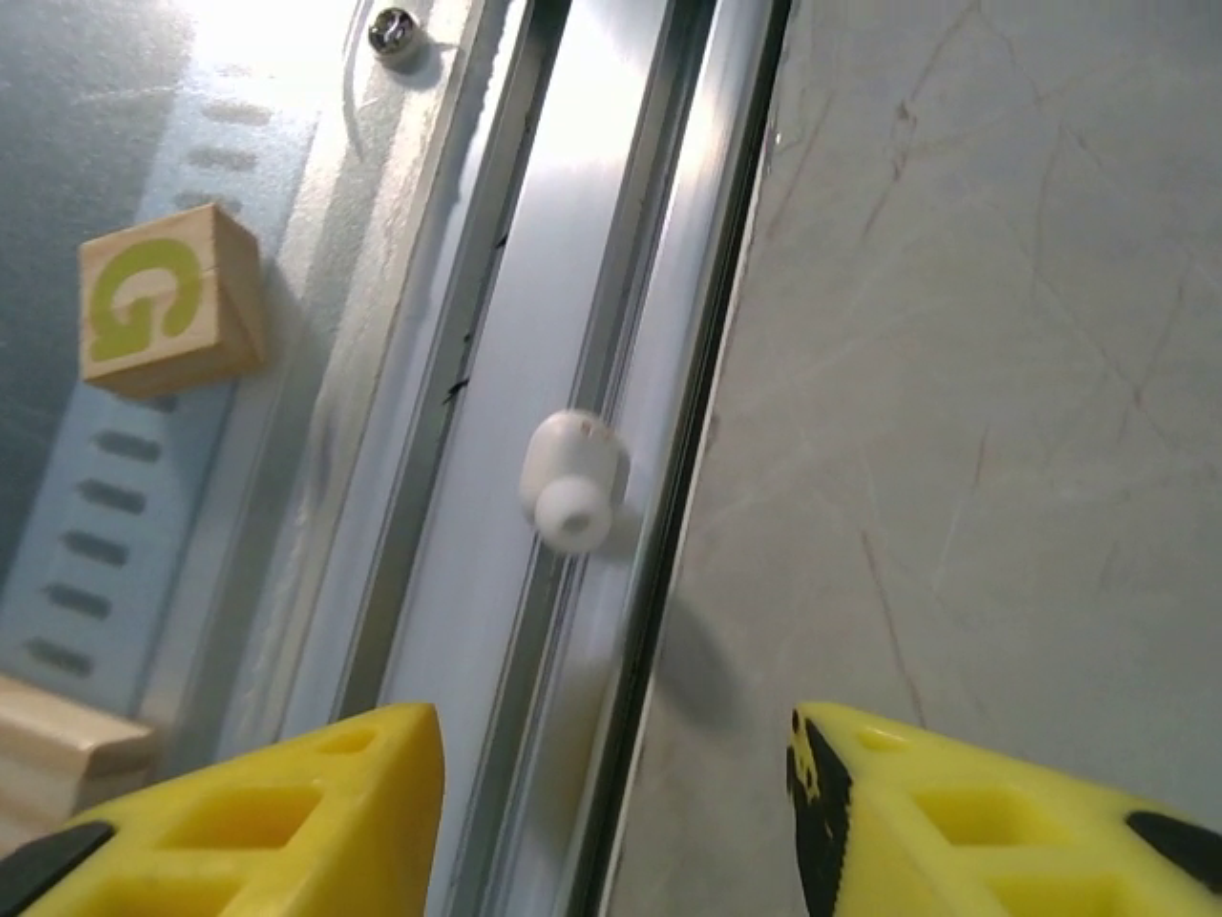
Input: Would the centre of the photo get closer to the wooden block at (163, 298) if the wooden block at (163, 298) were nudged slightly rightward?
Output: Yes.
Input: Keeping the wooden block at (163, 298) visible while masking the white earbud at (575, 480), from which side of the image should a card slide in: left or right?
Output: Right.
